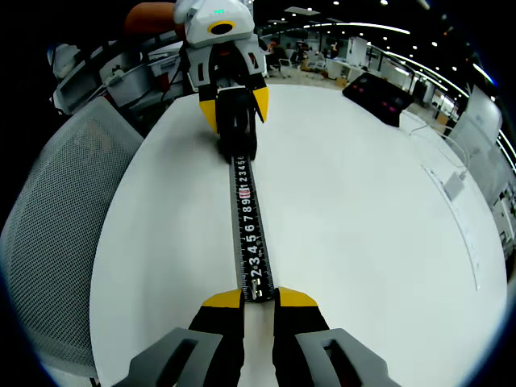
Q: Before the grasp: does the tape measure @ (x=251, y=255) fit within a 6 cm grip aperture? Write 1 for yes and 0 for no.
A: 1
Q: Tell me how far into the scene the tape measure @ (x=251, y=255) sits, measured from the camera.
A: About 13.2 cm
